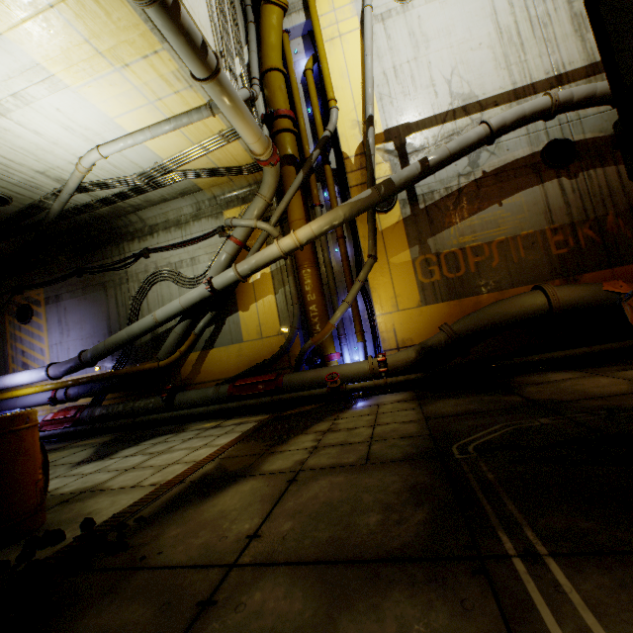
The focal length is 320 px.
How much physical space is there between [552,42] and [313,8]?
7.05 meters

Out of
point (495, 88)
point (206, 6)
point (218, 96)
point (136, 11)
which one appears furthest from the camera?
point (495, 88)

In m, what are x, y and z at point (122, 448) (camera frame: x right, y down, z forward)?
(-4.06, 2.76, 6.61)

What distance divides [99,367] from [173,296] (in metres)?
3.90

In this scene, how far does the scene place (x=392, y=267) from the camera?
930 cm

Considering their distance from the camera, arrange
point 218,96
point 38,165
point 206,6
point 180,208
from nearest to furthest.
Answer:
point 218,96 < point 206,6 < point 38,165 < point 180,208

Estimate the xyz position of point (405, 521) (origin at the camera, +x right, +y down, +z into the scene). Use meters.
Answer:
(0.61, 1.41, 2.18)

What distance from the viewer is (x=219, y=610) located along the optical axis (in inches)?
66.4

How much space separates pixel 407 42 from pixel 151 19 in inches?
316

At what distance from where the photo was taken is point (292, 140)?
10180 mm

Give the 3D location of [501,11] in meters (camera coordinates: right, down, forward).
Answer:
(5.29, -8.70, 9.02)

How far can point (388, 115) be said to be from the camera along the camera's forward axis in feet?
31.5

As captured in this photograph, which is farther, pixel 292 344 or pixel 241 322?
pixel 241 322

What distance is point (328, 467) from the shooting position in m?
3.44

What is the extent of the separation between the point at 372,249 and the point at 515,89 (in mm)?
5920

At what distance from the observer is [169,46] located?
227 inches

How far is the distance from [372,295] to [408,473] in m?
6.83

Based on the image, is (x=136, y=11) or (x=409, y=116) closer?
(x=136, y=11)

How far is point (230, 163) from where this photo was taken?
9.40 metres

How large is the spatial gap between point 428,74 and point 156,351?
1234cm

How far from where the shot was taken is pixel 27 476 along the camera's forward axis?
10.4 ft

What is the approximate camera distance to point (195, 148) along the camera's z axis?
27.2 feet

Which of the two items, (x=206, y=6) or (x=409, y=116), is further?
(x=409, y=116)
